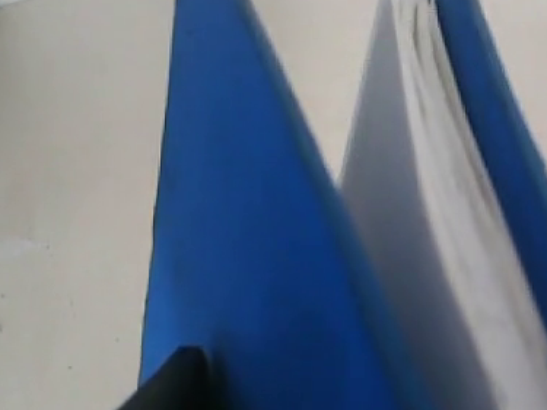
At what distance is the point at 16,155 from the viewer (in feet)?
2.058

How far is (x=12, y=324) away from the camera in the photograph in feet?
1.606

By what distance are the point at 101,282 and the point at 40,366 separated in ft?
0.217

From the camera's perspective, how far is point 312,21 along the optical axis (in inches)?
25.87

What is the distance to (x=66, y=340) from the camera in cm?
46.6

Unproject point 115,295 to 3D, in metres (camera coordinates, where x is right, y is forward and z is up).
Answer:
(-0.102, 0.482, -0.059)

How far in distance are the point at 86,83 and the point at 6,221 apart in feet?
0.556

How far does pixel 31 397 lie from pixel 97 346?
0.045 metres

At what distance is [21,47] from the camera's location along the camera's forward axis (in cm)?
76.5

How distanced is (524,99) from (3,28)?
565 mm

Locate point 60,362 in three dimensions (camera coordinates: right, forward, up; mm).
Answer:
(-128, 455, -96)

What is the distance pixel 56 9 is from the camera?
809 millimetres

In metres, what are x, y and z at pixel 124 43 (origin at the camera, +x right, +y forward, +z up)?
(-0.143, 0.719, 0.157)

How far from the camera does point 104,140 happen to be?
0.610 meters

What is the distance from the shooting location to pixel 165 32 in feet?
2.339

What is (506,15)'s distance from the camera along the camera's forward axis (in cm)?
58.2
